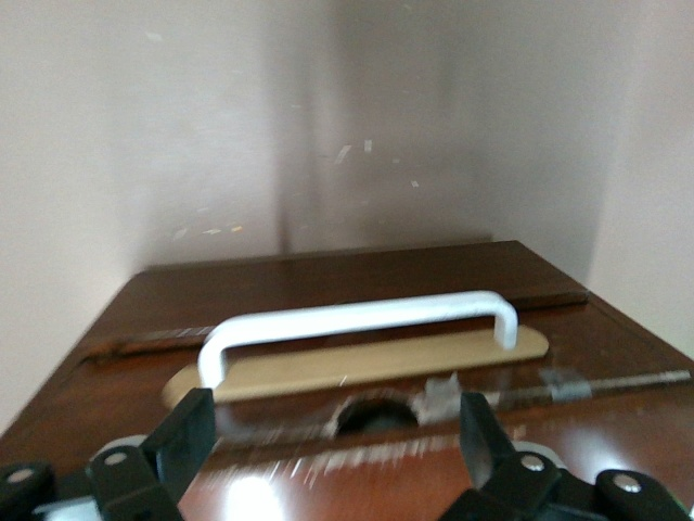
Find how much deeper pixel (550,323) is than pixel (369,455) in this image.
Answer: Approximately 74 mm
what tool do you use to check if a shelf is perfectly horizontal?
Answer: a spirit level
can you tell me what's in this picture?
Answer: a white bar handle on a tan strip sits on a worn dark brown wooden surface against a pale wall, with two black gripper fingers at the bottom edge.
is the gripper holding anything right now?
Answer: no, nothing
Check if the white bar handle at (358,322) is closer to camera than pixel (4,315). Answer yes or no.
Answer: Yes
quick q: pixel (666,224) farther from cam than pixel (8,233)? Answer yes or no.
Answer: Yes
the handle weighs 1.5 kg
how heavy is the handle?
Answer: the handle weighs 1.5 kg.
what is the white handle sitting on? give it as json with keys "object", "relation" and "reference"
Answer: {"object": "white handle", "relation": "on", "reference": "tan strip with rounded ends"}
